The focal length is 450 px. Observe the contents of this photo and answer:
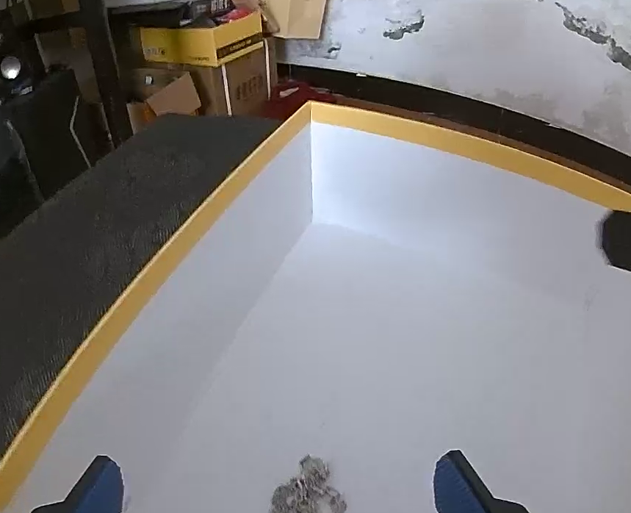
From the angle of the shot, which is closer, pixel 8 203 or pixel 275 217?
pixel 275 217

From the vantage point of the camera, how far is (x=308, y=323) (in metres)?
0.297

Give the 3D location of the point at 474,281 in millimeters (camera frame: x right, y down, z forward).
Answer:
(122, 15, 330)

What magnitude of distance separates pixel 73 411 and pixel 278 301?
6.97 inches

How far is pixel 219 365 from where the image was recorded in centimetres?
27.1

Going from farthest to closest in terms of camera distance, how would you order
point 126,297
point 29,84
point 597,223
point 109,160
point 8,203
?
point 8,203, point 29,84, point 109,160, point 597,223, point 126,297

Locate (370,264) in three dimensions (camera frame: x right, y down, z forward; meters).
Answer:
(0.042, 0.005, 0.339)

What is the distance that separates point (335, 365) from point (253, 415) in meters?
0.060

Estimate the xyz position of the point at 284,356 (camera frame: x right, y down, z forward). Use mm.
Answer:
(-19, 62, 278)

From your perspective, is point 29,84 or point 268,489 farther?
point 29,84

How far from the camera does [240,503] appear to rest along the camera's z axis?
0.682ft

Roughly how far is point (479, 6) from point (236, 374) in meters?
1.462

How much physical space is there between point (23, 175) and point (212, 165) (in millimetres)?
692

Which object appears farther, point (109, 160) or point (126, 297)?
point (109, 160)

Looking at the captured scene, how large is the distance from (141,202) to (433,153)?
0.265m

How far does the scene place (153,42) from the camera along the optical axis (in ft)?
3.860

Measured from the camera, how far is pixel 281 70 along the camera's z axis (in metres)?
1.677

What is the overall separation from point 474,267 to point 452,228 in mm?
38

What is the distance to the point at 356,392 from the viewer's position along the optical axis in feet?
0.854

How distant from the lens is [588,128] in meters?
1.332

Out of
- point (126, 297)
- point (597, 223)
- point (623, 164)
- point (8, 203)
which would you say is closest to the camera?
point (126, 297)

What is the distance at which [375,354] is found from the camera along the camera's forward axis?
28.1 cm

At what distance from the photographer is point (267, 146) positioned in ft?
0.864
